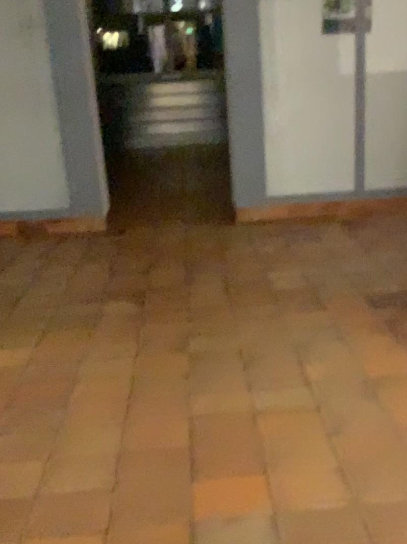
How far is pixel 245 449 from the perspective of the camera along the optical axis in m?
2.85

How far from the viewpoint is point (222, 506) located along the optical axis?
8.13 feet

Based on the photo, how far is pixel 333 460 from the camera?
107 inches

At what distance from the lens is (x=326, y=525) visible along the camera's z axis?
233cm

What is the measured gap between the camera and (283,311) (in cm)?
438

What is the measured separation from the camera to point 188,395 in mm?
3353

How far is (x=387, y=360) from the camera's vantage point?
3.59 meters

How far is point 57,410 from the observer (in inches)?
130

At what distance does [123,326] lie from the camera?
14.1 feet
